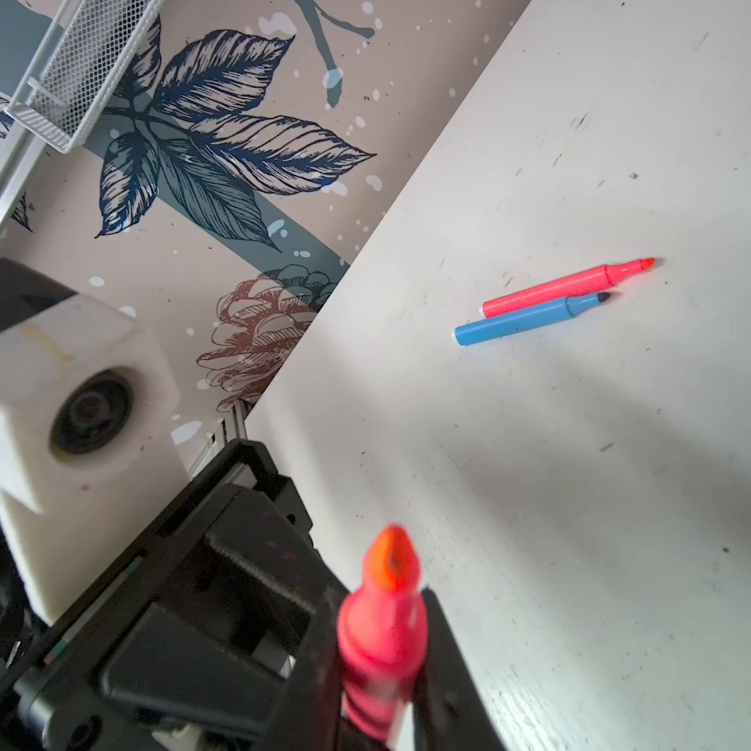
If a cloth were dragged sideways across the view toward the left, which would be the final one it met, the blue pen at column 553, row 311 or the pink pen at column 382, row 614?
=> the pink pen
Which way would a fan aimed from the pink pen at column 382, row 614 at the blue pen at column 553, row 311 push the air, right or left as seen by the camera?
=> right
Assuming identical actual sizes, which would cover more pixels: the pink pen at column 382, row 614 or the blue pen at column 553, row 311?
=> the pink pen
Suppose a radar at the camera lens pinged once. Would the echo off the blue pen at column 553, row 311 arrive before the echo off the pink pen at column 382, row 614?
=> no
